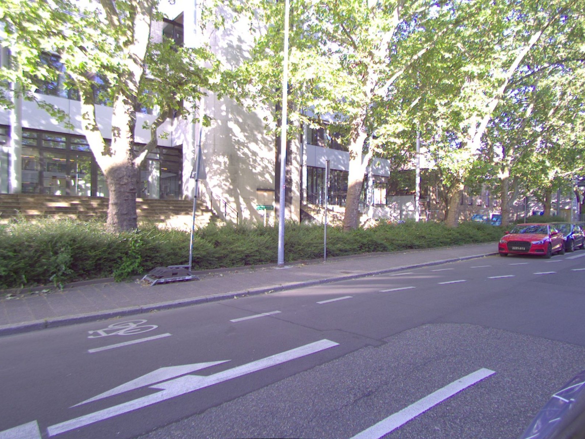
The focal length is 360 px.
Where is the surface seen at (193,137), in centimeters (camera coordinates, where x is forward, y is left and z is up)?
(1850, 515, 409)

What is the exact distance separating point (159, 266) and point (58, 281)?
6.40ft

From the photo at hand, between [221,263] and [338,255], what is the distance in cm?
458

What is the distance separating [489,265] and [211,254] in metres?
9.11

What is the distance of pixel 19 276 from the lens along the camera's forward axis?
21.4 feet

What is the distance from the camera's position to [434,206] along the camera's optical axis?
4986cm

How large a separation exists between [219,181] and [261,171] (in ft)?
8.53

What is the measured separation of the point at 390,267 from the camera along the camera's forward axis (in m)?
11.3

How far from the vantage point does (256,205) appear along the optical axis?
2016cm

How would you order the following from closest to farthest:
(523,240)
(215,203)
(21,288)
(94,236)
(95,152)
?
(21,288) < (94,236) < (95,152) < (523,240) < (215,203)

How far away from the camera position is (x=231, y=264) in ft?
31.8

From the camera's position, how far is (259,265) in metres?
10.2

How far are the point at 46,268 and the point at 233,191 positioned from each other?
12729 millimetres

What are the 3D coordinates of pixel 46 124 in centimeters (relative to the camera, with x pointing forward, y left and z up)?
(1725, 1213, 451)

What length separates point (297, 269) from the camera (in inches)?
401

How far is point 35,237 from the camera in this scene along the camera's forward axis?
6.83 meters

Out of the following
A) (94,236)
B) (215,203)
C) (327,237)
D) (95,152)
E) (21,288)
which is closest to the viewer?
(21,288)

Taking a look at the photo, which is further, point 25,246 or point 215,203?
point 215,203

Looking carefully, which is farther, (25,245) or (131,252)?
(131,252)

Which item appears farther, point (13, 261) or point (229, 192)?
point (229, 192)

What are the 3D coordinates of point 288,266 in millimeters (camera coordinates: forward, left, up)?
(10571, 125, -1311)

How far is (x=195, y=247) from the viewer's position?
363 inches

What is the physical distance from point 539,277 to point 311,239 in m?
6.30
